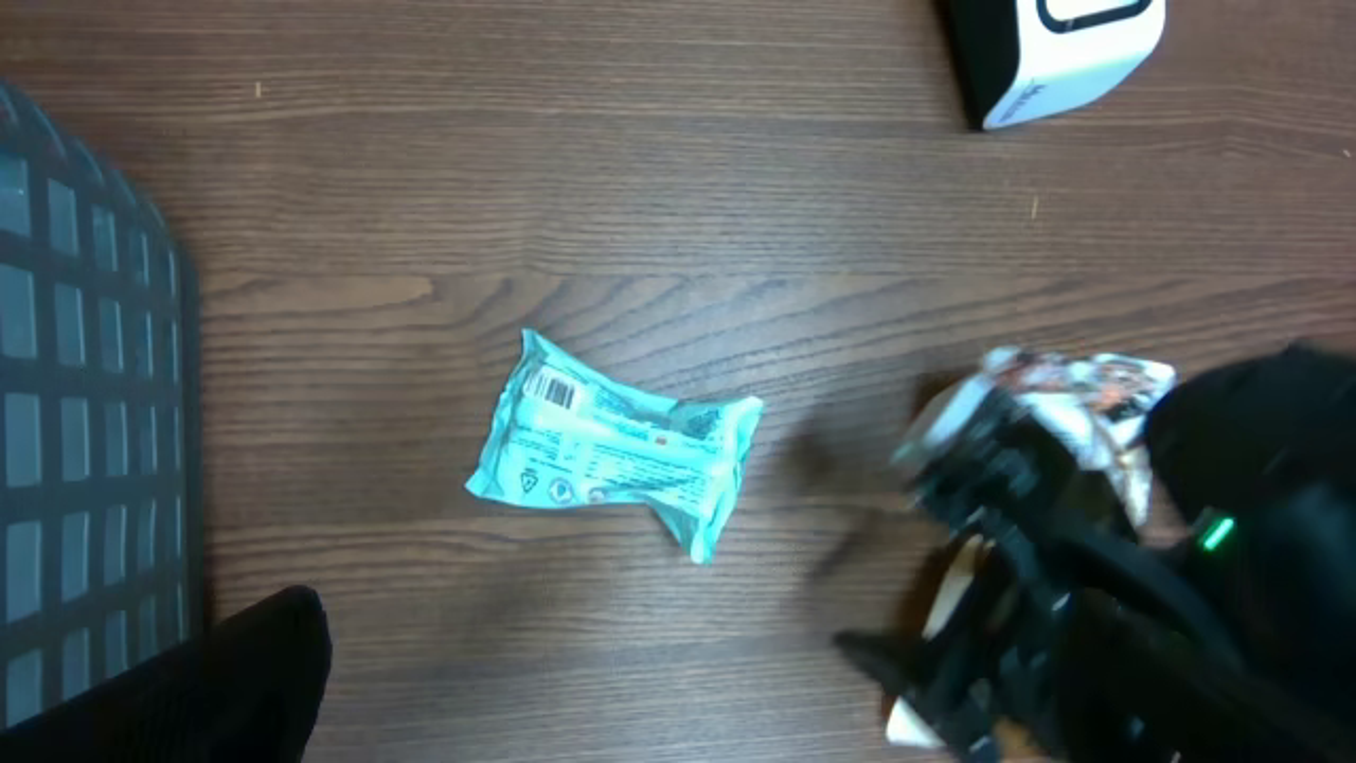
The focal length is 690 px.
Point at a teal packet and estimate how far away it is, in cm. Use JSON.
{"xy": [596, 444], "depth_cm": 32.7}
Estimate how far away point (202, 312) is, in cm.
33.3
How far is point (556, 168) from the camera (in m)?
0.37
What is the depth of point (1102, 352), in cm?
40.8
